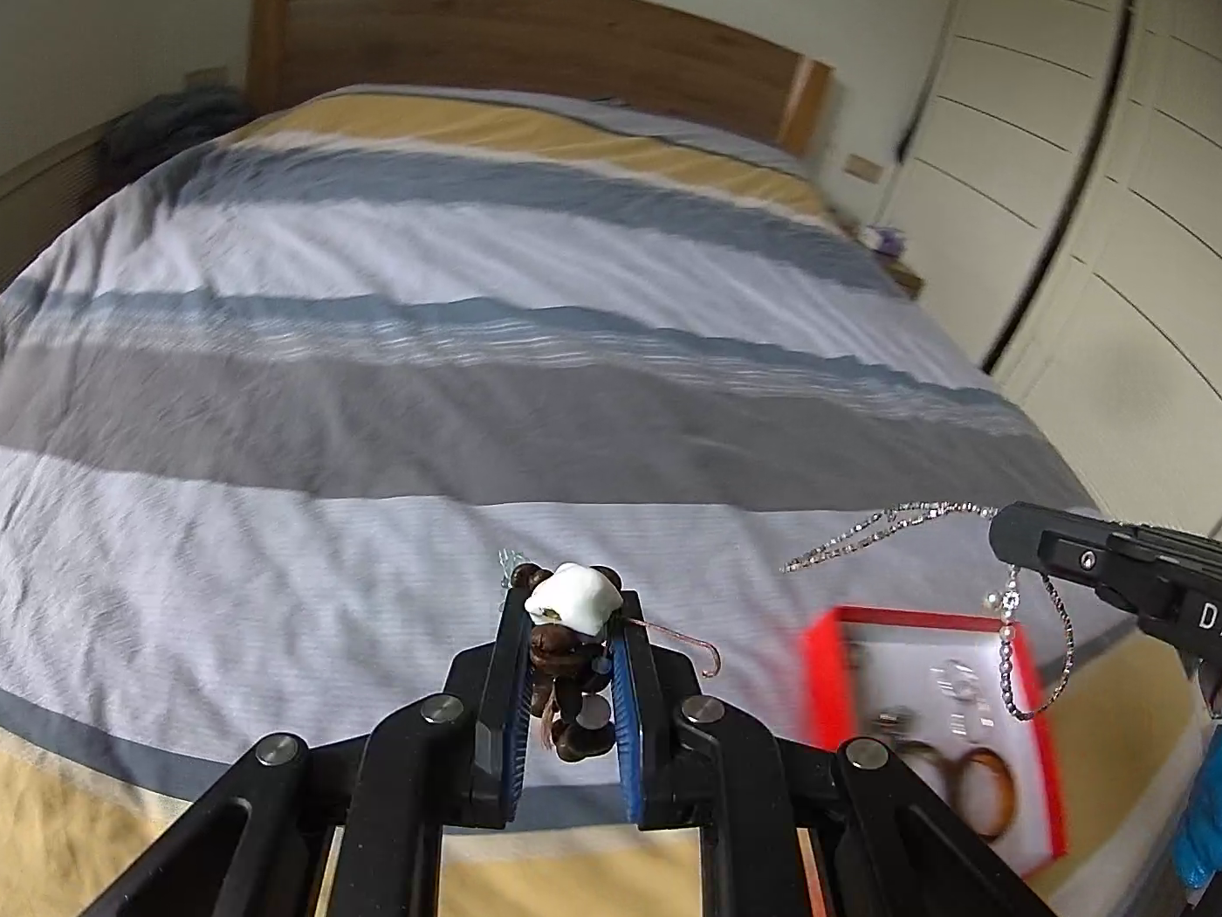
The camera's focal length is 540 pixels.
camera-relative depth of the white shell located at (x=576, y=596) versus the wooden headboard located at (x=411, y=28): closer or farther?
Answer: closer
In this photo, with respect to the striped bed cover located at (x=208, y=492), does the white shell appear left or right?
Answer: right
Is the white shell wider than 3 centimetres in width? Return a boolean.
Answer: false
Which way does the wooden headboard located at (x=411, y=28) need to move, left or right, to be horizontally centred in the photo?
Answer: right
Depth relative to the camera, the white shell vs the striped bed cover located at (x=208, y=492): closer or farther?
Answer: closer
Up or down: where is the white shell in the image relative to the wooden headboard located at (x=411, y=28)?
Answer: down
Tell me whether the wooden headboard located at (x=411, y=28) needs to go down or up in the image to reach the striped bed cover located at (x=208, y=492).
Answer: down
